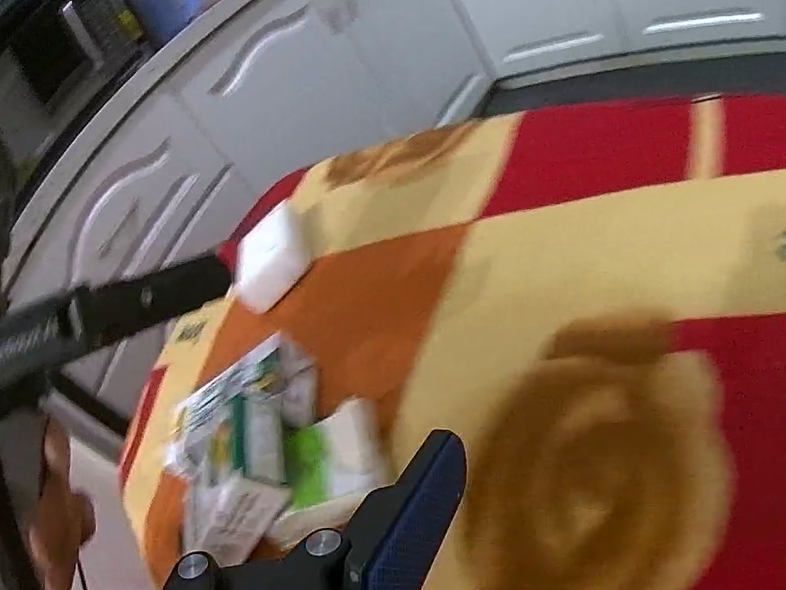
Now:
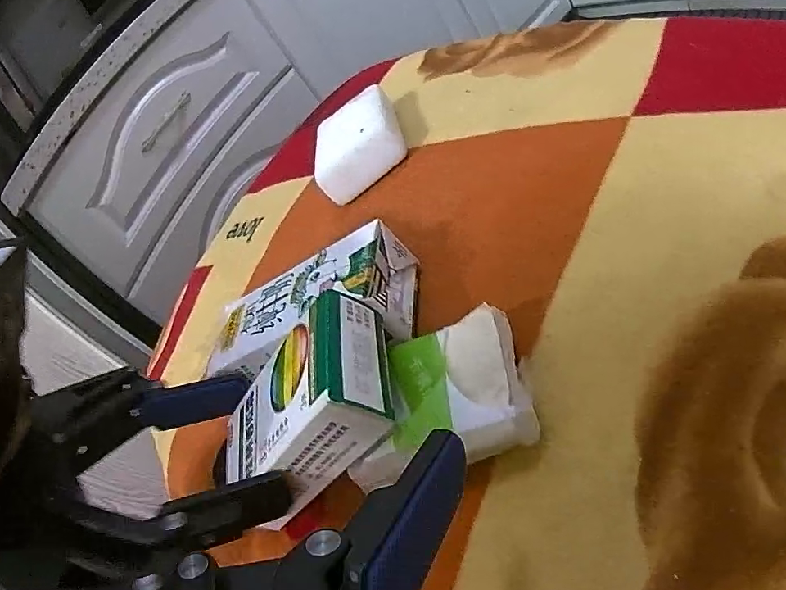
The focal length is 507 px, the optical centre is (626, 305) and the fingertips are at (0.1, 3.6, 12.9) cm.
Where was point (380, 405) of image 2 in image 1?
[281, 478]
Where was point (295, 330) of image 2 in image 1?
[222, 424]
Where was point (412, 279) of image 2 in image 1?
[312, 376]
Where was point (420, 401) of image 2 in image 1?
[311, 474]
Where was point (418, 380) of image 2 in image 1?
[309, 458]
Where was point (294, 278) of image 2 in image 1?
[223, 381]
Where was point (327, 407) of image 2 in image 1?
[241, 483]
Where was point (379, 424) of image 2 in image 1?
[281, 493]
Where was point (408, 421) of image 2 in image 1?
[303, 489]
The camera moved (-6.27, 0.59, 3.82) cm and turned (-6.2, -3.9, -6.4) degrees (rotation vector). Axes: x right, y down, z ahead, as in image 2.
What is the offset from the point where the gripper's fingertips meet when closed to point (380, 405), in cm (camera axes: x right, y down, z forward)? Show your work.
In image 1: (281, 478)
Lens distortion: too large to triangulate
Estimated depth ≈ 14.6 cm
Right of the camera ≈ -7.8 cm
Down from the camera ≈ 3.2 cm
Offset = (right, down, depth) − fingertips = (-7.8, 3.2, 14.6) − (0.1, 3.6, 12.9) = (-7.9, -0.4, 1.7) cm
Would closing now pinch that exact spot? no
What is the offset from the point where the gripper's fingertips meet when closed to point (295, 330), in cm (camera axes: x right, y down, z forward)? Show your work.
In image 1: (222, 424)
Lens distortion: too large to triangulate
Estimated depth ≈ 15.9 cm
Right of the camera ≈ -12.3 cm
Down from the camera ≈ 0.9 cm
Offset = (right, down, depth) − fingertips = (-12.3, 0.9, 15.9) − (0.1, 3.6, 12.9) = (-12.4, -2.7, 3.0) cm
Would closing now pinch that exact spot? no
